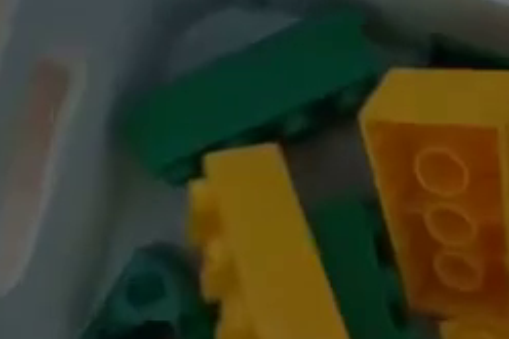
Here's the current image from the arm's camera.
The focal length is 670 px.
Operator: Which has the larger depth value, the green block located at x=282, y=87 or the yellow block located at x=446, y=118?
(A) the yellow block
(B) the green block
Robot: B
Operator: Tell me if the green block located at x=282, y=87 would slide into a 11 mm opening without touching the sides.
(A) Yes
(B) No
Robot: B
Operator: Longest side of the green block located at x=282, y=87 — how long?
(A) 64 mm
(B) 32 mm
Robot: A
